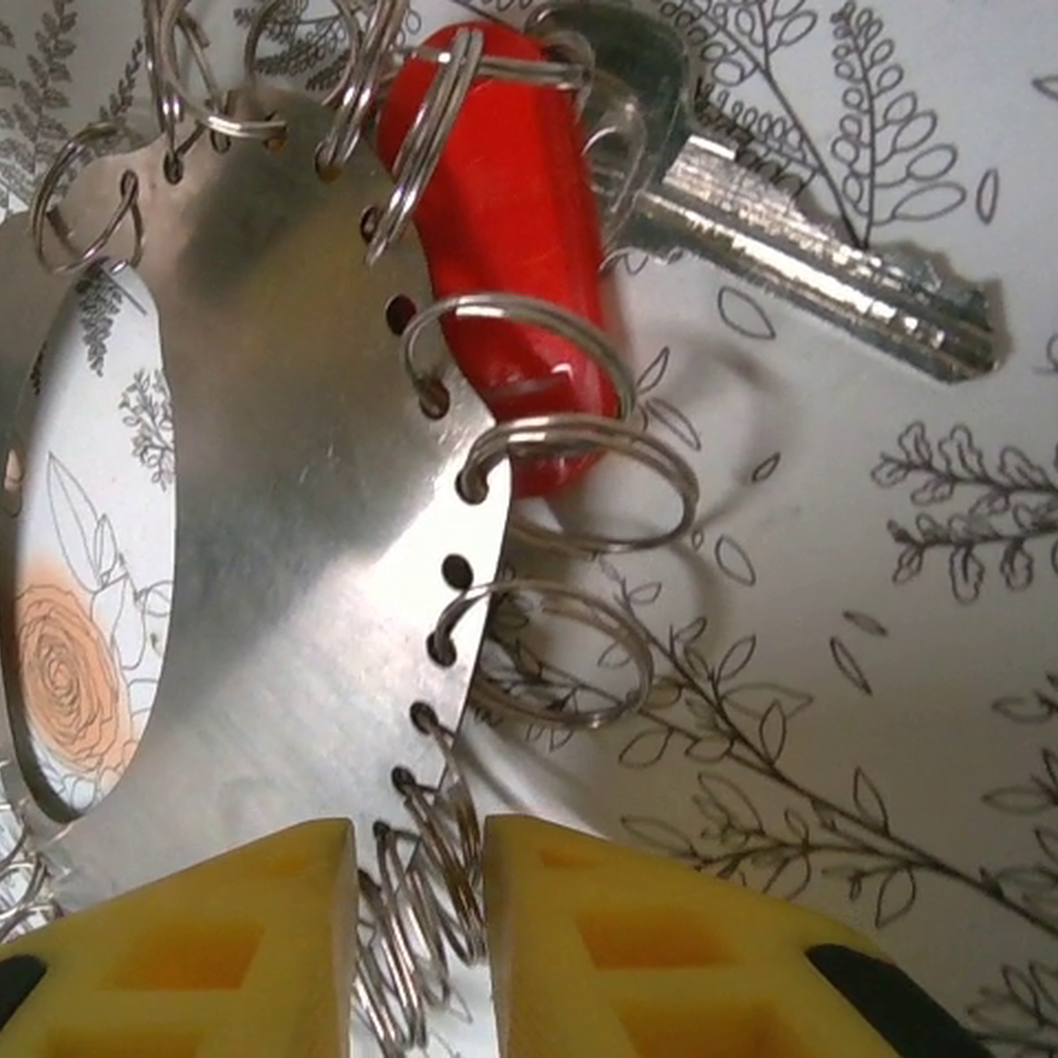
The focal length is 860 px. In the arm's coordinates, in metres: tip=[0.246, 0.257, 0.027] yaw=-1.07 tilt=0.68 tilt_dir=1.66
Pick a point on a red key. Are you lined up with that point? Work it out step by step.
Red key: pixel (508, 219)
Where the gripper would land if it went straight down: (503, 791)
Gap right in the picture ≈ 0.006 m
Gap up in the picture ≈ 0.066 m
Picture right, in the arm's axes = (cos(yaw), sin(yaw)) = (cos(-1.07), sin(-1.07)) = (0.480, -0.877)
Picture up, in the arm's axes = (-sin(yaw), cos(yaw)) = (0.877, 0.480)
Move = gap right * picture right + gap up * picture up = 0.006 * (0.480, -0.877) + 0.066 * (0.877, 0.480) = (0.061, 0.026) m
New position = tip + move = (0.246, 0.257) + (0.061, 0.026) = (0.307, 0.283) m
Length of the move = sqrt(0.061^2 + 0.026^2) = 0.066 m
Lined up (within 0.02 m)? 0.066 >= 0.02, so no
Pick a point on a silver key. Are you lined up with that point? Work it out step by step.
Silver key: pixel (691, 199)
Where the gripper would land if it went straight down: (503, 791)
Gap right in the picture ≈ 0.022 m
Gap up in the picture ≈ 0.067 m
Picture right, in the arm's axes = (cos(yaw), sin(yaw)) = (cos(-1.07), sin(-1.07)) = (0.480, -0.877)
Picture up, in the arm's axes = (-sin(yaw), cos(yaw)) = (0.877, 0.480)
Move = gap right * picture right + gap up * picture up = 0.022 * (0.480, -0.877) + 0.067 * (0.877, 0.480) = (0.069, 0.013) m
New position = tip + move = (0.246, 0.257) + (0.069, 0.013) = (0.315, 0.270) m
Length of the move = sqrt(0.069^2 + 0.013^2) = 0.070 m
Lined up (within 0.02 m)? 0.070 >= 0.02, so no
